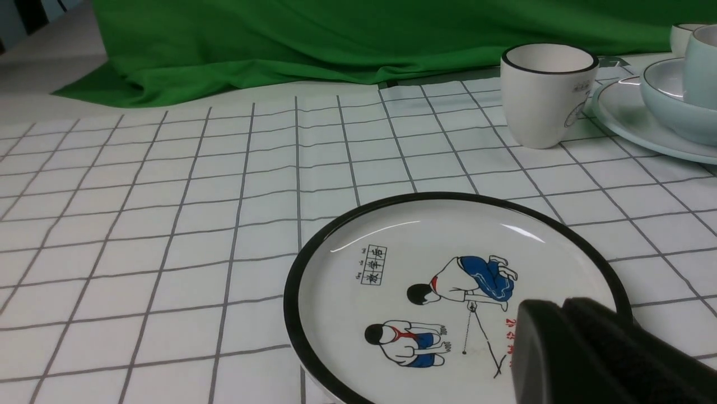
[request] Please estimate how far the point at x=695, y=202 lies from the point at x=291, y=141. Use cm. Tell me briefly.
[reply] Approximately 34.4 cm.
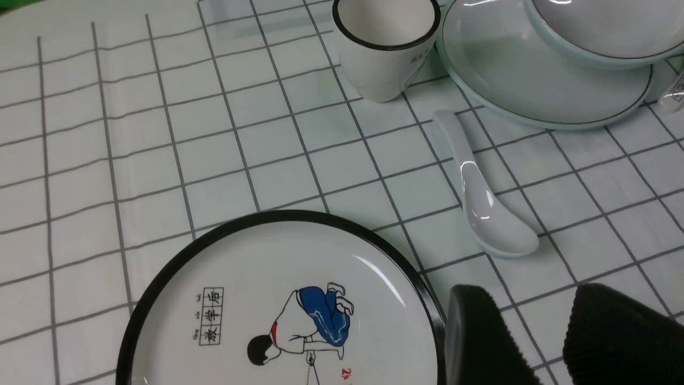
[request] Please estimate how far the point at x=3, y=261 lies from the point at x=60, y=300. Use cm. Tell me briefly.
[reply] Approximately 5.4 cm.
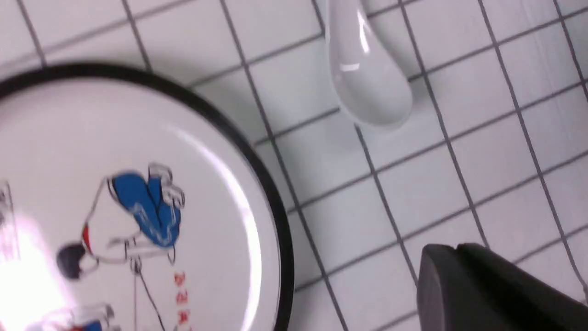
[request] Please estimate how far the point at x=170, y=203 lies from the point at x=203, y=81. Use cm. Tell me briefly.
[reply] Approximately 6.7 cm.
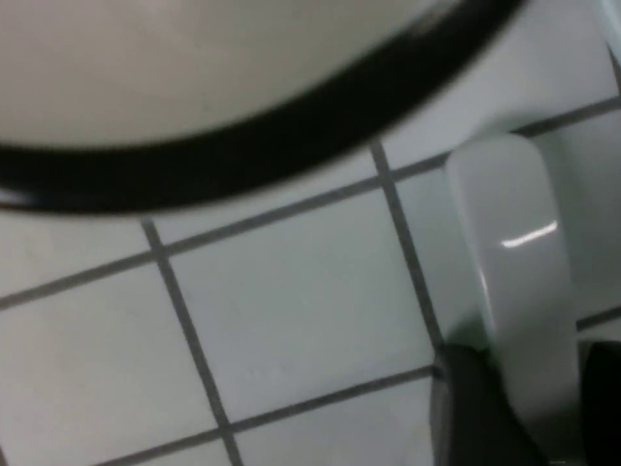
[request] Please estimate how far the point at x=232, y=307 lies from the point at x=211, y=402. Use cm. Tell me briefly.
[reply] Approximately 1.9 cm.
